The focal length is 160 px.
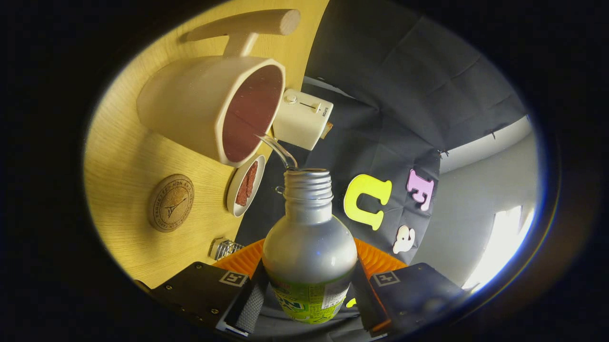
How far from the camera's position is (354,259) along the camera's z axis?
86mm

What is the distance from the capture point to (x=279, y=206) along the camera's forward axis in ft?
2.116

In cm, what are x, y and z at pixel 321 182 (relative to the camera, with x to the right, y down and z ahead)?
(0.7, 0.3, 8.4)

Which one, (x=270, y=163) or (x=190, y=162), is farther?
(x=270, y=163)

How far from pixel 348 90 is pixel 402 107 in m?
0.359

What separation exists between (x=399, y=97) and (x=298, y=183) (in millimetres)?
962

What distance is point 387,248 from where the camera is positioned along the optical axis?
29.74 inches

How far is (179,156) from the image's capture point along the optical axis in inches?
4.67

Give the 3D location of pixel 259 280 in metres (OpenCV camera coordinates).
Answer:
(-0.031, 0.074, 0.074)

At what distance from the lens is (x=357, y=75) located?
634mm

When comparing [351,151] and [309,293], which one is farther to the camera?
[351,151]

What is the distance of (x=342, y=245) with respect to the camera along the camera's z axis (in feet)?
0.274

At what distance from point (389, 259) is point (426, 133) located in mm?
1187

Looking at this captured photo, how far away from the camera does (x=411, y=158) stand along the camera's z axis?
2.836 feet

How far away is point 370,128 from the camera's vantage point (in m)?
0.809

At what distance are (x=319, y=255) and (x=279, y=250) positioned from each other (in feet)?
0.078

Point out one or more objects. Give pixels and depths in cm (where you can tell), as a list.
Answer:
- white cup (190,104)
- clear stream (278,151)
- wooden table (123,161)
- cork coaster (171,203)
- silver bottle (309,251): 7.6 cm

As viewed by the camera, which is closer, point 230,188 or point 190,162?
point 190,162
